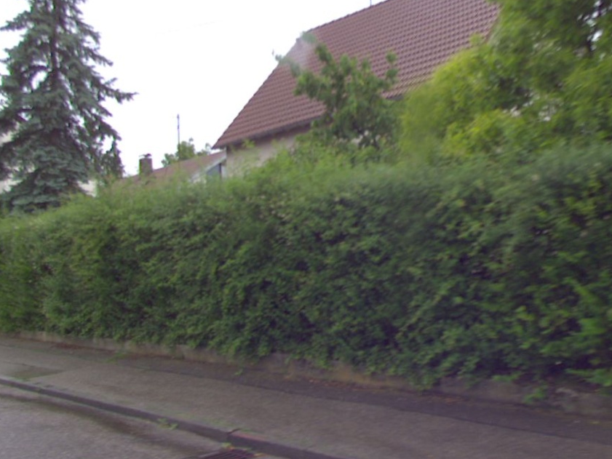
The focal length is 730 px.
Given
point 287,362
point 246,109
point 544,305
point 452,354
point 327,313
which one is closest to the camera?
point 544,305

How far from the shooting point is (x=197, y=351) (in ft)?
34.5

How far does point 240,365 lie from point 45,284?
609 centimetres

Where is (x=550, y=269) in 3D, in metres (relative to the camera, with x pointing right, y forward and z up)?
(2.17, 6.30, -0.34)

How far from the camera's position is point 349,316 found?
803 centimetres

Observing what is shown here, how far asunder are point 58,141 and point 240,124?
270 inches

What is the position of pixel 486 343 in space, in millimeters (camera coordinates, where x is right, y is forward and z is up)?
(1717, 6773, -1057)

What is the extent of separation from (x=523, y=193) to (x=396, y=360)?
2420 millimetres

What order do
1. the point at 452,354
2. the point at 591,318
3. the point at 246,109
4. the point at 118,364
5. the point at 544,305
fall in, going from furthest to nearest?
the point at 246,109 → the point at 118,364 → the point at 452,354 → the point at 544,305 → the point at 591,318

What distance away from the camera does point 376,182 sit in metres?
7.73

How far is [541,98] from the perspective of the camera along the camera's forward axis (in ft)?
26.3

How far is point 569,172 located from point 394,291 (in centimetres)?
242

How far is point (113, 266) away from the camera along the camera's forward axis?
1175 cm

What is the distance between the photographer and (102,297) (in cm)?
1213

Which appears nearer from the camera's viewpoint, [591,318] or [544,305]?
[591,318]

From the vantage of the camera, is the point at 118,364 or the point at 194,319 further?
the point at 118,364

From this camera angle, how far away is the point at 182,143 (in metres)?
73.2

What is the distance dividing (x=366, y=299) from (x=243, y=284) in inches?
70.2

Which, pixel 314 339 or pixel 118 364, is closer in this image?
pixel 314 339

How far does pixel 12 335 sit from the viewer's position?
50.4 feet

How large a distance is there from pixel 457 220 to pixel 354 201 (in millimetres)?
1418

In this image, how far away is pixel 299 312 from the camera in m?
8.66

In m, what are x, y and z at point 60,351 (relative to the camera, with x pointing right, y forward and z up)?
(-4.21, 12.77, -2.05)
